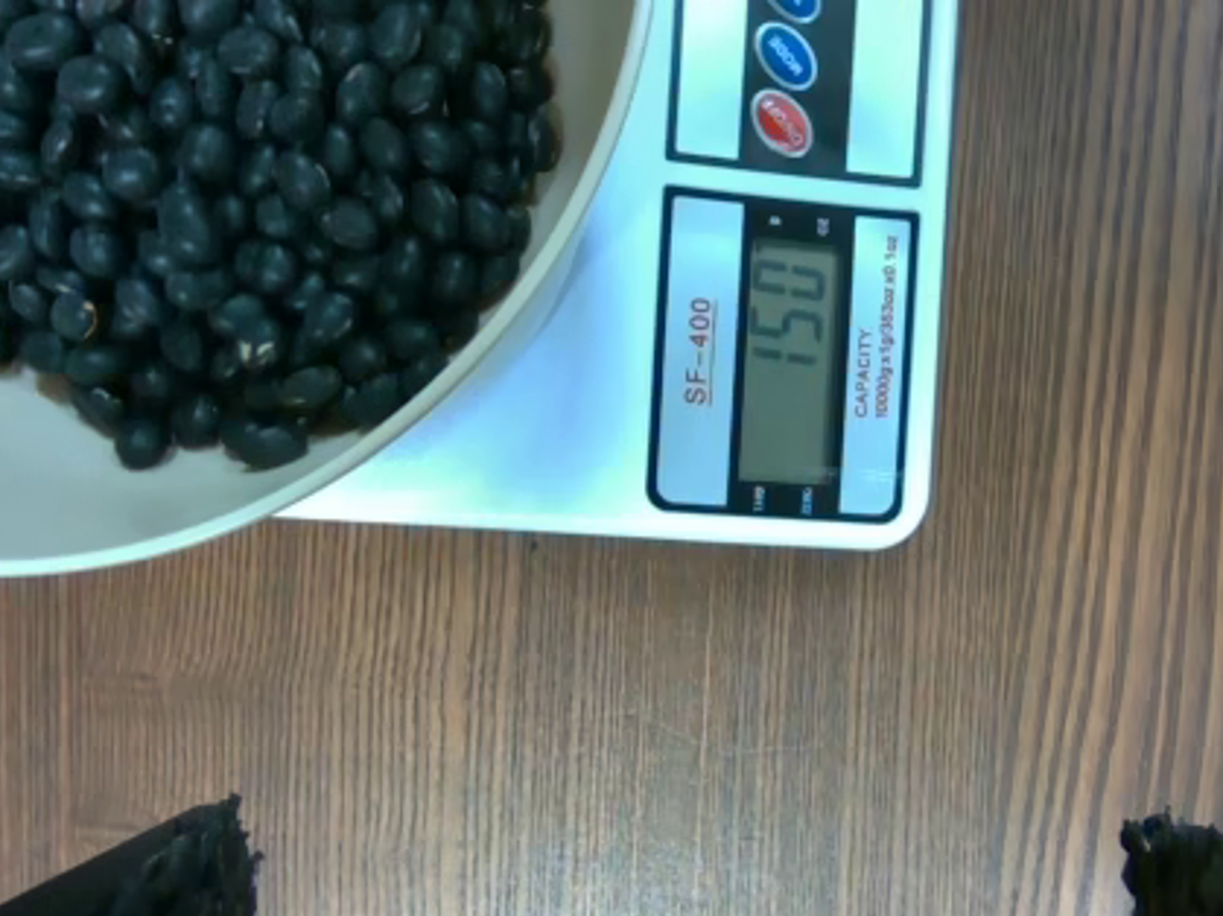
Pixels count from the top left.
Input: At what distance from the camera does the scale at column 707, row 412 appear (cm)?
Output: Roughly 19.9 cm.
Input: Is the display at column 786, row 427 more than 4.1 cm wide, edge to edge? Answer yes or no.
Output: No.
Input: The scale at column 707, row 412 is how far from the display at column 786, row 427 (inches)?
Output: About 0.7 in.
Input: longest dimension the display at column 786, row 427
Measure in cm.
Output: I'd say 5.1 cm.
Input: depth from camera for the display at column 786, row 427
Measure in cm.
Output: About 20.2 cm from the camera.
